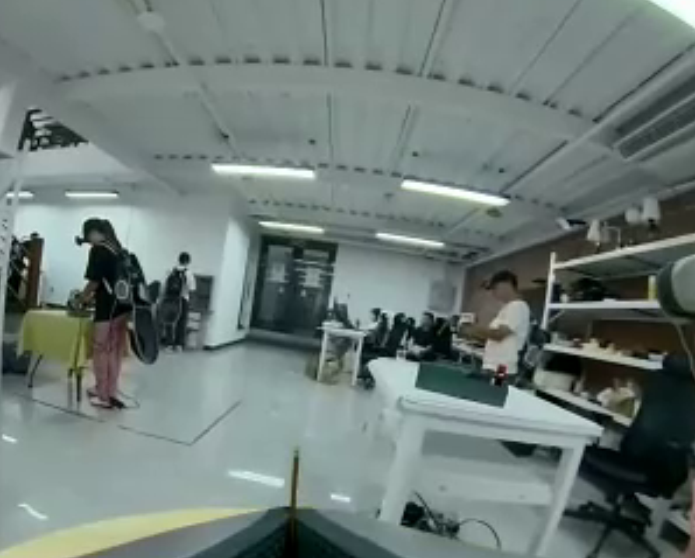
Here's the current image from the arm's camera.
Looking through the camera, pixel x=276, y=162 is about 484 centimetres away.
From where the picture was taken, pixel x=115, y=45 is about 241 centimetres away.
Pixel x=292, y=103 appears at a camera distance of 342 centimetres.
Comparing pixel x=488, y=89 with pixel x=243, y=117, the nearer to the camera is pixel x=488, y=89.
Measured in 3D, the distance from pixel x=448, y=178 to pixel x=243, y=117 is 271 centimetres.
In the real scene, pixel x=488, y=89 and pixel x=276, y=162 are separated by 294 centimetres, point to point.
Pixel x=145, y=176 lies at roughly 461 centimetres from the camera.
